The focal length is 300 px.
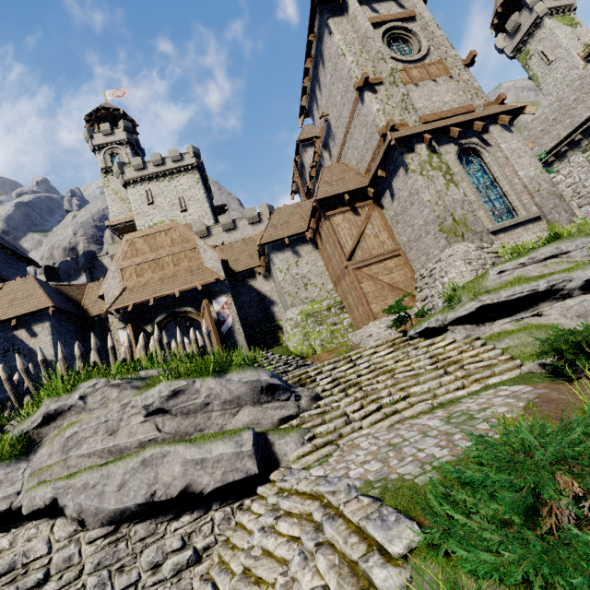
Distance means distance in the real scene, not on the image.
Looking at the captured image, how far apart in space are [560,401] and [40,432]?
11216mm

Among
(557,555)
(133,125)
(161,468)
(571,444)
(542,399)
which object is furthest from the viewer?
(133,125)

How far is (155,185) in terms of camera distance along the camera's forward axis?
1599 inches

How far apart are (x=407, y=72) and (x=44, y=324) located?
21.9m

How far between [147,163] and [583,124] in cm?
4553

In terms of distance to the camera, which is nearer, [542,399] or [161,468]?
[542,399]

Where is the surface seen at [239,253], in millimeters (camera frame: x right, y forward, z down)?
(-3997, 21141, -3006)

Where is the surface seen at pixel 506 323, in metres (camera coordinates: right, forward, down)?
(6.92, 9.65, 0.92)

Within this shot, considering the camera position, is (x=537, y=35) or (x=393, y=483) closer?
(x=393, y=483)

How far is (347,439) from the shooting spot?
7391mm

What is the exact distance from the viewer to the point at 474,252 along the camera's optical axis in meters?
11.0

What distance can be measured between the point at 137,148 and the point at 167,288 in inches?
1749

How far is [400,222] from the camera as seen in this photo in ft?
46.9

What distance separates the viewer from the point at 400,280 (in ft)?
46.6

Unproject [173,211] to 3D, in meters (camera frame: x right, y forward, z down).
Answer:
(-16.32, 39.72, -11.23)

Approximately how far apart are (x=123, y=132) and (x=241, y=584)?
2212 inches

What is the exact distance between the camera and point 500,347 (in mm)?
9188

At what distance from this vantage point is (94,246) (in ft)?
261

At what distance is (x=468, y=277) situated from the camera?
34.8 ft

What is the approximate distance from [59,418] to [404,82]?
1818cm

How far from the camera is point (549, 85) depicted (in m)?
39.8

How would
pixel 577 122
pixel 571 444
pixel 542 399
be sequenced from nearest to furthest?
pixel 571 444 → pixel 542 399 → pixel 577 122

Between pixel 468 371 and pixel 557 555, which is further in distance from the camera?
pixel 468 371
